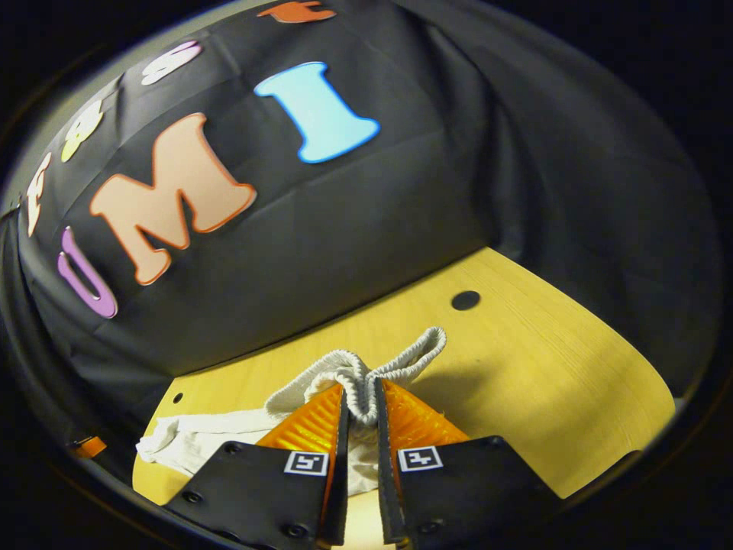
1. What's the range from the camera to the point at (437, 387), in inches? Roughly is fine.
The point at (437, 387) sits about 11 in away.
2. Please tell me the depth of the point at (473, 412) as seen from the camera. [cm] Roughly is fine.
Its depth is about 22 cm.
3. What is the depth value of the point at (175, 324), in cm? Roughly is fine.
Close to 46 cm.
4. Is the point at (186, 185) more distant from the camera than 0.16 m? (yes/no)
Yes.
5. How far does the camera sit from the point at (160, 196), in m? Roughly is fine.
Depth: 0.34 m.
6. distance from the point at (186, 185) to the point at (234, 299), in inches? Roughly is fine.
Roughly 11 in.
